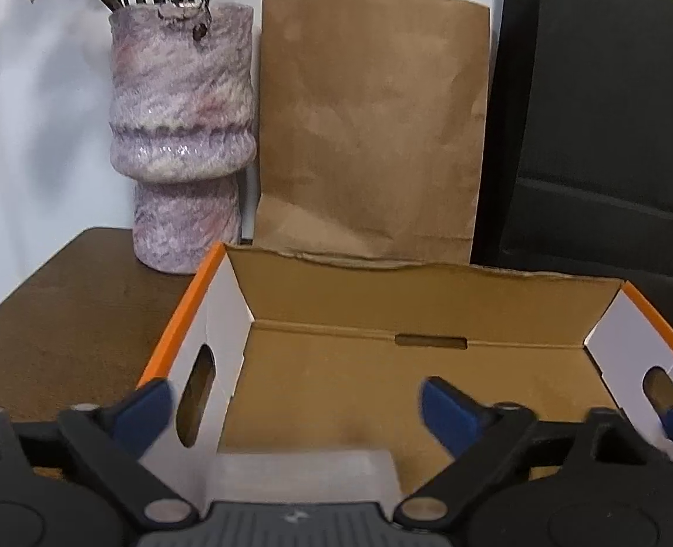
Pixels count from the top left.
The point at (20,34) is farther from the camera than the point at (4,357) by 0.118 meters.
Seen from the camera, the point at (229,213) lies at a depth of 0.398 meters.
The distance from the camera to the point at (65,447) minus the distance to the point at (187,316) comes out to -0.147 meters.
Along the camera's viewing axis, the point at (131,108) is 0.304 meters out.
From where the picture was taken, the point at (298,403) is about 0.267 meters away.
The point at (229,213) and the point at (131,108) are 0.136 meters apart.
